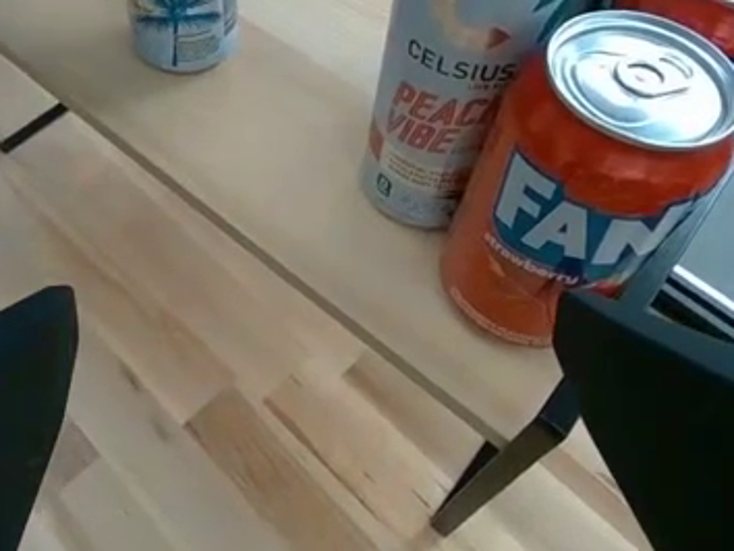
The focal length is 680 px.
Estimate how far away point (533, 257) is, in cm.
21.5
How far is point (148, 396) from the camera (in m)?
0.405
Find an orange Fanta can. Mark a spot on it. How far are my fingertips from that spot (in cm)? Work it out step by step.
Where the fingertips would meet: at (336, 313), depth ≈ 10.9 cm
Orange Fanta can: at (600, 170), depth ≈ 18.2 cm
Ahead = object depth − fingertip depth = 18.2 − 10.9 = 7.3 cm
Right of the fingertips ≈ 7.9 cm
Down from the fingertips ≈ -2.6 cm
Total distance = √(ahead² + right² + down²) = √(7.3² + 7.9² + (-2.6)²) = 11.1 cm
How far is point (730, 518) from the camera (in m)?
0.072
